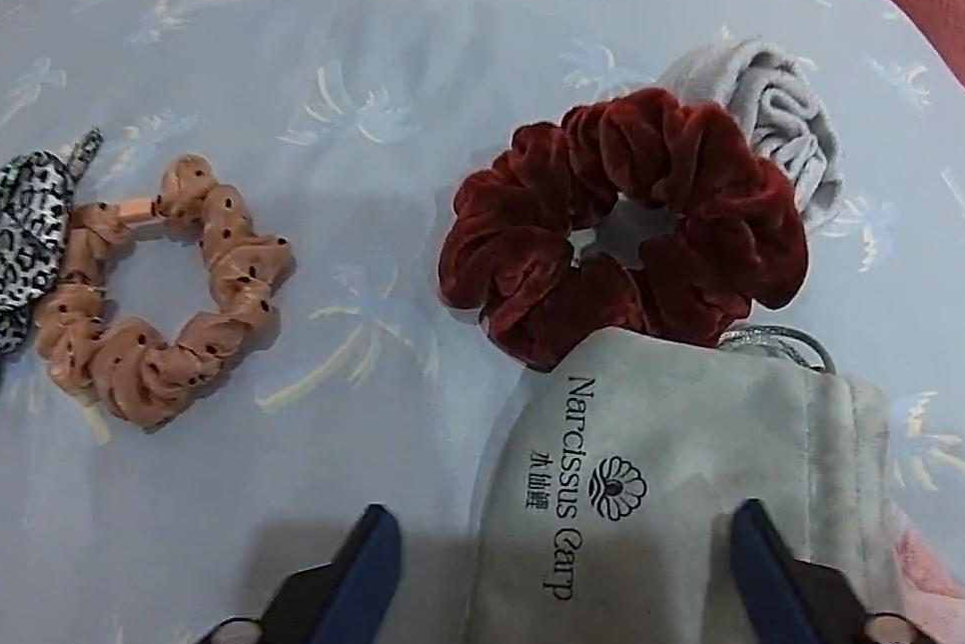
Q1. Do you know how wide the dark red velvet scrunchie @ (506, 259) is? A rough figure will do. Spell it out.
A1. Two inches.

Q2. Could you work out the distance between the peach scrunchie @ (146, 377) and the pale blue patterned cloth @ (346, 56)? A rough figure will do. Spell it out.
A2. Five inches.

Q3. Estimate the actual length of the dark red velvet scrunchie @ (506, 259). A rough figure will do. Spell it out.
A3. Three inches.

